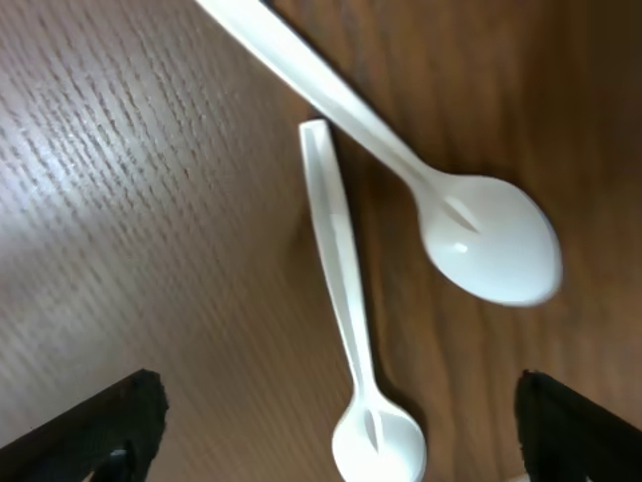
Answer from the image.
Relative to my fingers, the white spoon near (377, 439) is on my right.
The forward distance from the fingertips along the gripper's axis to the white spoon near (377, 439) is 5.4 cm.
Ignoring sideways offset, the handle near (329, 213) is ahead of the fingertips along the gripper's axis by 6.3 cm.
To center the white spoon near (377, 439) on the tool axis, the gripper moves 1.9 cm to the right and 7.9 cm down.
